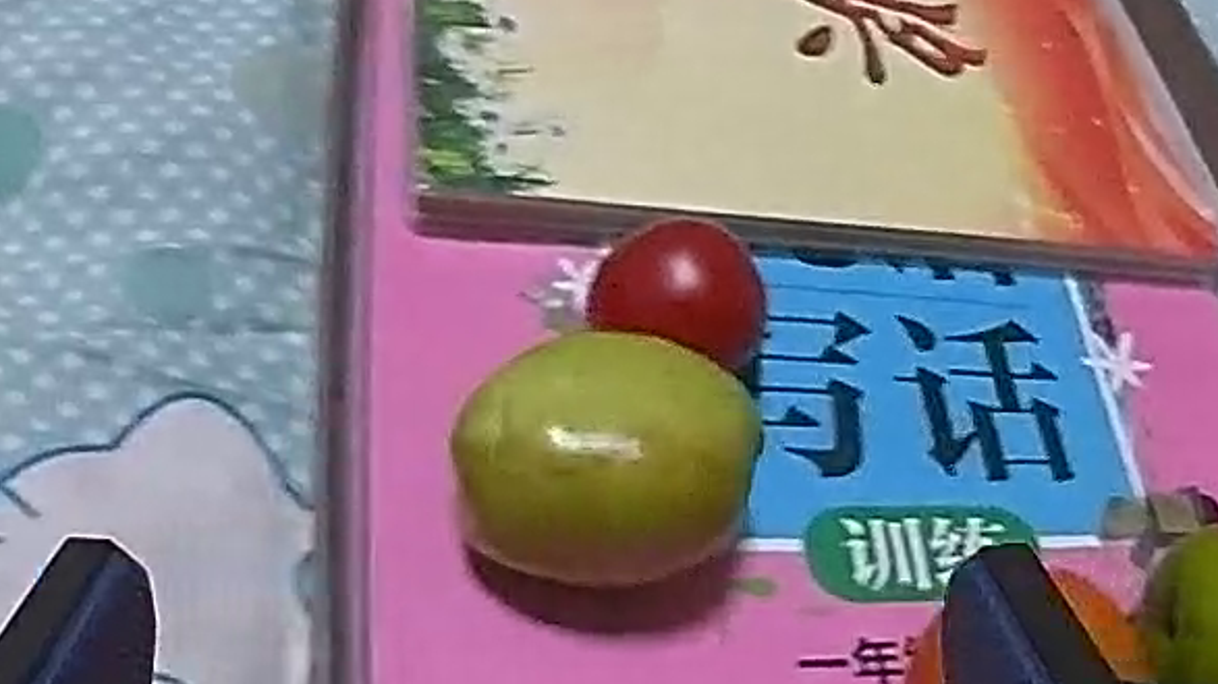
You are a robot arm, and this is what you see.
To fit around the large green fruit @ (602, 454), the fingers should spread 0.046 meters.
In the real scene, the large green fruit @ (602, 454) and the red tomato @ (671, 276) are separated by 0.046 meters, point to point.
